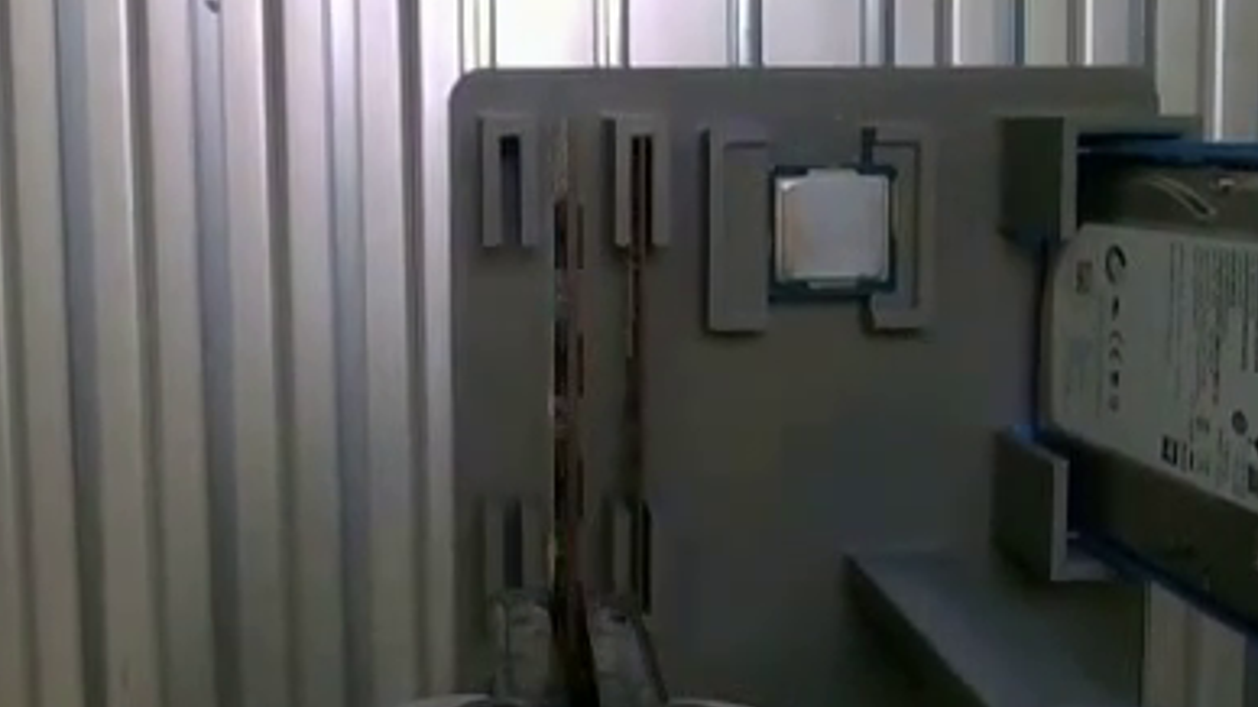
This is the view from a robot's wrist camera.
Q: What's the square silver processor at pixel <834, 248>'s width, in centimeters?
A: 3.2 cm
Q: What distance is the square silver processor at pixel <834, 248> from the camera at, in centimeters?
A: 36.0 cm
